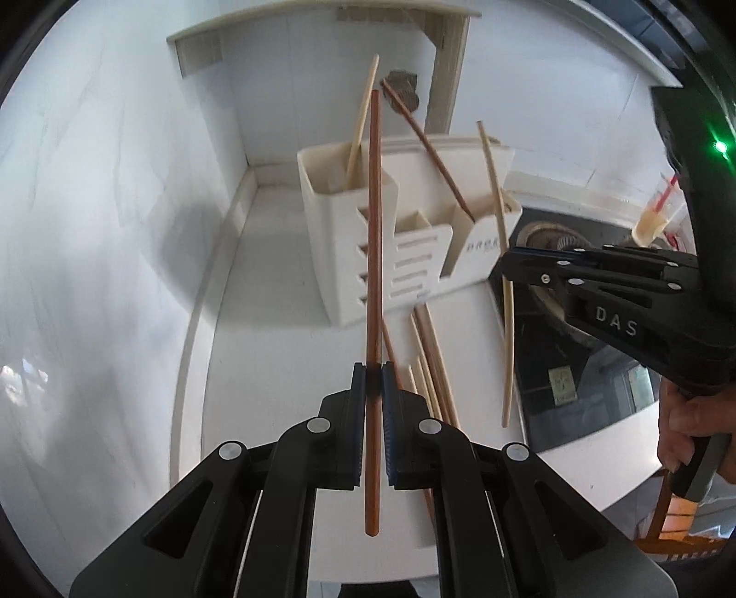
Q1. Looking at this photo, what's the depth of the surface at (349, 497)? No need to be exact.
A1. 22cm

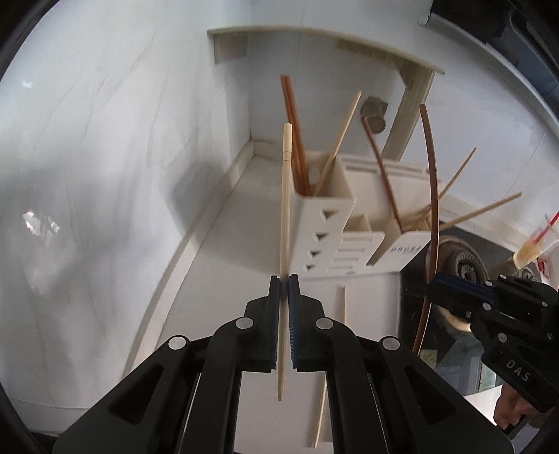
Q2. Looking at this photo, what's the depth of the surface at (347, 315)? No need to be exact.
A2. 29cm

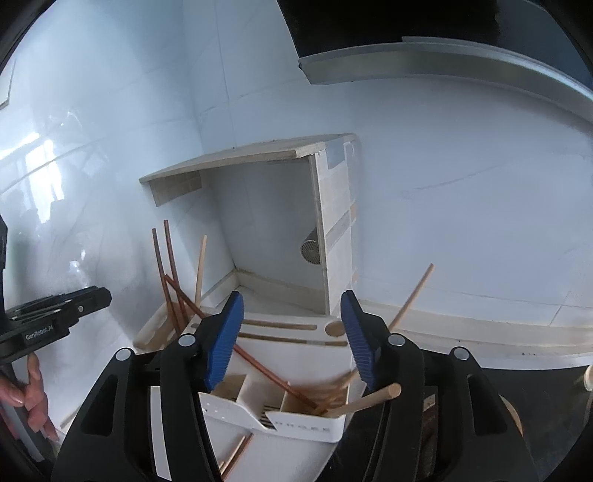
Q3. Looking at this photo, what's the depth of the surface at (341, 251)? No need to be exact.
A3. 26cm

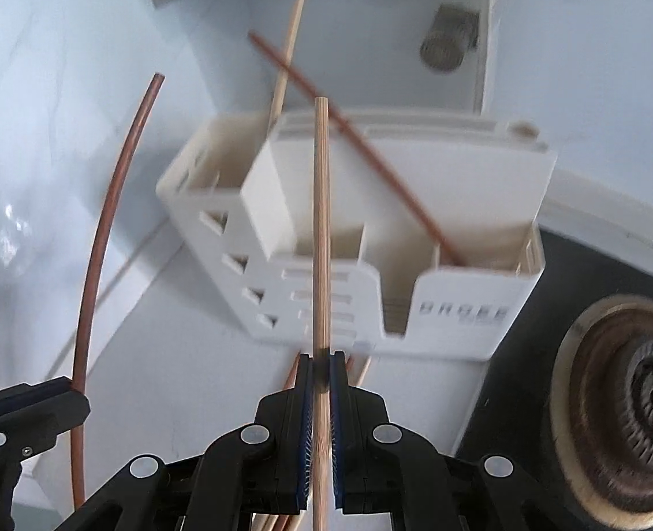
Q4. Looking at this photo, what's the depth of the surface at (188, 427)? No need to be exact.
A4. 26cm

